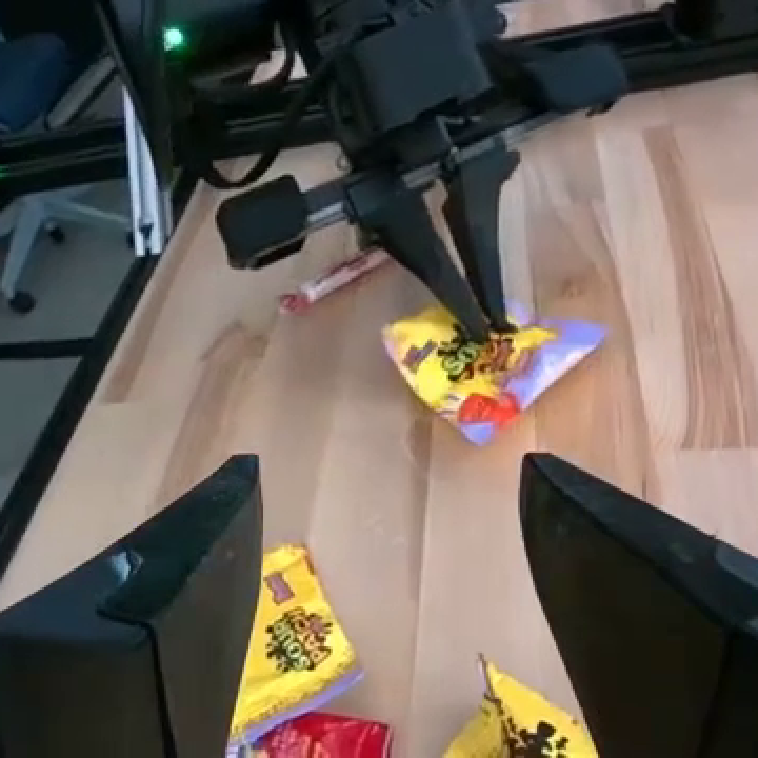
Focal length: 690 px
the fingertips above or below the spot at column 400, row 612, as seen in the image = above
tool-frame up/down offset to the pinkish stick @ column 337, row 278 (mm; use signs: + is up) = -28
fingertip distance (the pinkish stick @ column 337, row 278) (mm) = 281
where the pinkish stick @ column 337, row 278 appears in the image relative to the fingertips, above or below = above
